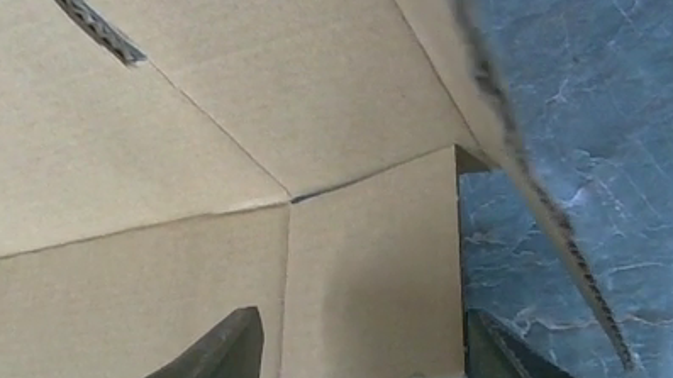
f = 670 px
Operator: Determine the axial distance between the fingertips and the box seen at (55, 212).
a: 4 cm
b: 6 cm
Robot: b: 6 cm
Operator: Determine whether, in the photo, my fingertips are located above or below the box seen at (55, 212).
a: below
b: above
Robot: a: below
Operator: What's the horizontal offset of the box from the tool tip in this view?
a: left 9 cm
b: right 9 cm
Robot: a: left 9 cm
